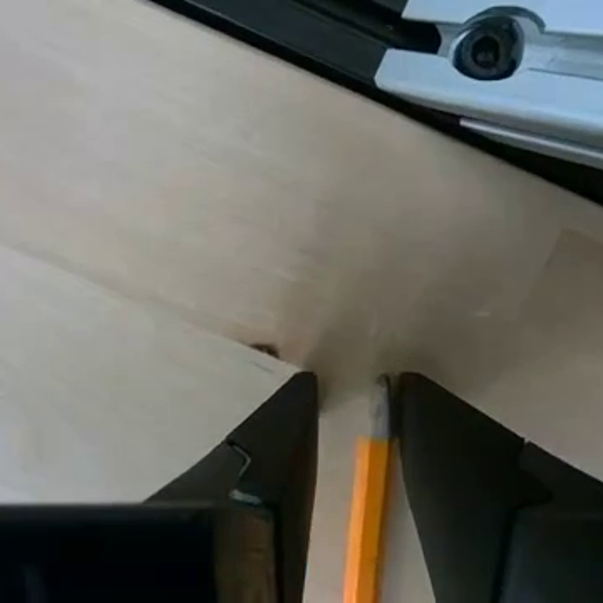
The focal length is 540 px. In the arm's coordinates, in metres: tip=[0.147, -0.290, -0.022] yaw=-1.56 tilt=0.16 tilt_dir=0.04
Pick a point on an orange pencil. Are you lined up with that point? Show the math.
Orange pencil: at (372, 446)
Where the gripper would land: (368, 400)
Gap right in the image ≈ 0.001 m
Gap up in the image ≈ -0.009 m
Image right, in the arm's axes = (cos(yaw), sin(yaw)) = (cos(-1.56), sin(-1.56)) = (0.011, -1.000)
Image up, in the arm's axes = (-sin(yaw), cos(yaw)) = (1.000, 0.011)
Move = gap right · image right + gap up · image up = 0.001 · (0.011, -1.000) + (-0.009) · (1.000, 0.011) = (-0.009, -0.001) m
Target = tip + move = (0.147, -0.290) + (-0.009, -0.001) = (0.138, -0.291) m
Distance to move = √((-0.009)² + (-0.001)²) = 0.009 m
Lined up (within 0.02 m)? 0.009 < 0.02, so yes
